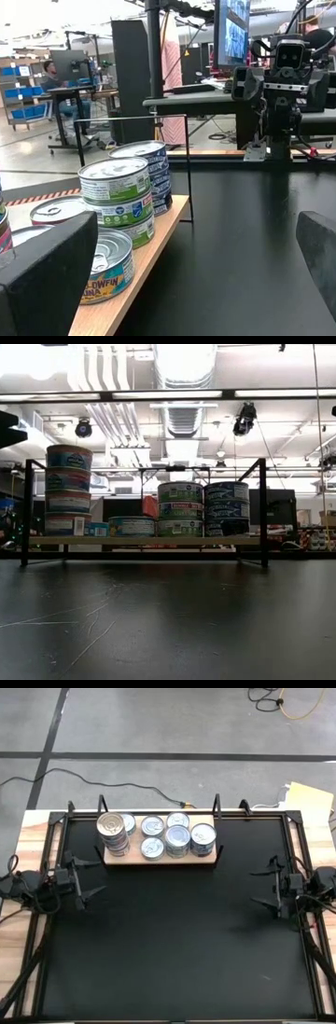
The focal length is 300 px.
The forward offset of the cans near [115, 190] from the gripper's fingertips along the gripper's axis is 21.5 centimeters.
The TCP must translate sideways to align with the cans near [115, 190], by 7.4 centimeters left.
